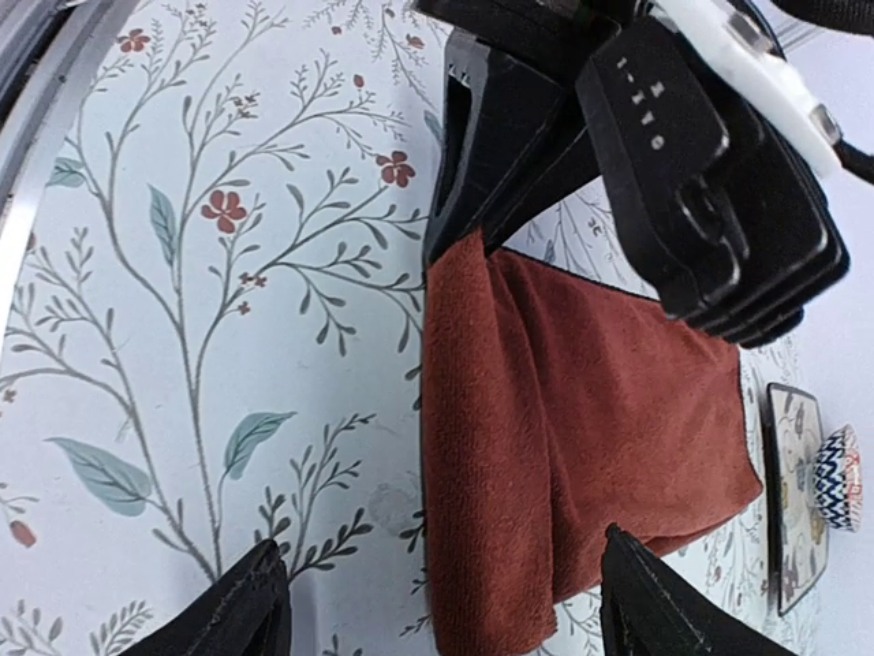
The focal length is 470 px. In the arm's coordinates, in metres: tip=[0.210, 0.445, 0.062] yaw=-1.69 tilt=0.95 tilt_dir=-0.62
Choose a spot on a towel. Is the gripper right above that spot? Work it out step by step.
Towel: at (581, 413)
Going straight down, the gripper lands at: (351, 540)
Offset right in the picture ≈ 0.098 m
Offset up in the picture ≈ 0.046 m
Picture right, in the arm's axes = (cos(yaw), sin(yaw)) = (cos(-1.69), sin(-1.69)) = (-0.119, -0.993)
Picture up, in the arm's axes = (-sin(yaw), cos(yaw)) = (0.993, -0.119)
Move = offset right × picture right + offset up × picture up = 0.098 × (-0.119, -0.993) + 0.046 × (0.993, -0.119) = (0.034, -0.103) m
Target = tip + move = (0.210, 0.445) + (0.034, -0.103) = (0.244, 0.342) m
Length of the move = √(0.034² + (-0.103)²) = 0.108 m
Lined up (within 0.02 m)? 0.108 ≥ 0.02, so no
